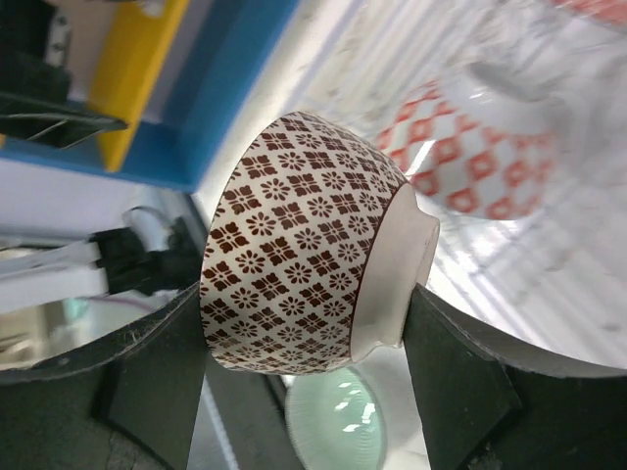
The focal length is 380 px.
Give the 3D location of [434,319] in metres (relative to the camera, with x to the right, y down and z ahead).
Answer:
(0.034, 0.023, 0.106)

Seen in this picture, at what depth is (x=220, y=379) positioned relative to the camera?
1.799 ft

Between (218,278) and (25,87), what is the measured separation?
25.7cm

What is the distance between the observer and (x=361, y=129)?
416mm

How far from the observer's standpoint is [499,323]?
304 mm

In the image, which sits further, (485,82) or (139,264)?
(139,264)

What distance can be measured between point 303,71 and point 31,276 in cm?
41.2

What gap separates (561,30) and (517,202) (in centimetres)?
17.0

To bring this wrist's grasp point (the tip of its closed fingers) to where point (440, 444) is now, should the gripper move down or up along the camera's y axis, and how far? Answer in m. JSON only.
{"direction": "down", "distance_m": 0.035}

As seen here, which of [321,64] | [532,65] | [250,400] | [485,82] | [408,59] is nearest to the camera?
[485,82]

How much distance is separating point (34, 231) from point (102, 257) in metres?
0.425

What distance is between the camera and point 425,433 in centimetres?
11.7

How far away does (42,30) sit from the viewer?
28.1 centimetres

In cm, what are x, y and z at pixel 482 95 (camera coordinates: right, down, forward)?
(9.5, -7.8, 21.2)

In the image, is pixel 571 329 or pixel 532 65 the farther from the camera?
pixel 532 65

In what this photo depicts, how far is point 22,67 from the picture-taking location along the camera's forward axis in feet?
0.865

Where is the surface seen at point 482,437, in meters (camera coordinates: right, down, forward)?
(0.035, 0.041, 0.077)

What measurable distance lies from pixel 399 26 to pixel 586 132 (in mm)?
214

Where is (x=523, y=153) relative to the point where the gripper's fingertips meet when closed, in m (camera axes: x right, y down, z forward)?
(0.119, -0.066, 0.061)

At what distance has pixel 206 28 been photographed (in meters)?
0.644

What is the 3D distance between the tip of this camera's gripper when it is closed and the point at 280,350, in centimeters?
2.8

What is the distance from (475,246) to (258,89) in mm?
383

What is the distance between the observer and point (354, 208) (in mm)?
123

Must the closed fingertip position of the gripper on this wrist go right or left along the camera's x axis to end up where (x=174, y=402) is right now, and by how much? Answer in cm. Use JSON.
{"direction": "left", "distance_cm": 3.5}

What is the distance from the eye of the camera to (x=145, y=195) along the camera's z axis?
77.4 centimetres

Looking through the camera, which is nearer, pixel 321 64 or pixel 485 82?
pixel 485 82

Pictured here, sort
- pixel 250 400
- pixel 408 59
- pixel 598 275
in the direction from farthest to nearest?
pixel 250 400, pixel 408 59, pixel 598 275
